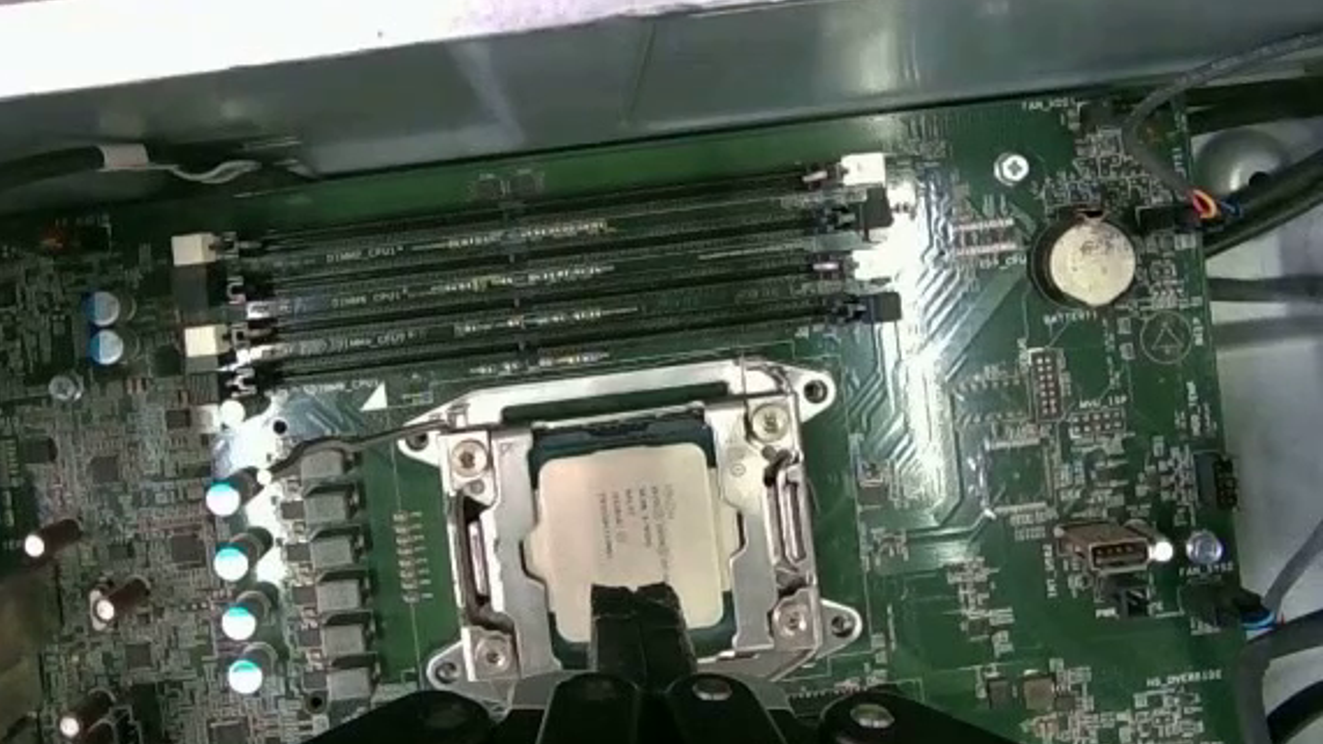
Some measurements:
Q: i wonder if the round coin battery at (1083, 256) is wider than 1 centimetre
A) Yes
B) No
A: A) Yes
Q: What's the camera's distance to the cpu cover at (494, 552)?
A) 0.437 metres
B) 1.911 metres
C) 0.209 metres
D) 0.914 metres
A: C) 0.209 metres
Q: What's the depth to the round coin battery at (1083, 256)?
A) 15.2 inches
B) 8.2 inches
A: B) 8.2 inches
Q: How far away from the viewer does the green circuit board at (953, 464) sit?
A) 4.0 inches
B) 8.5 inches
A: B) 8.5 inches
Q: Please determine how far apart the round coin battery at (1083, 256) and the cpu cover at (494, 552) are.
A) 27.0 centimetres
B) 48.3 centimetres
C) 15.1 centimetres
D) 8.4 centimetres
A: C) 15.1 centimetres
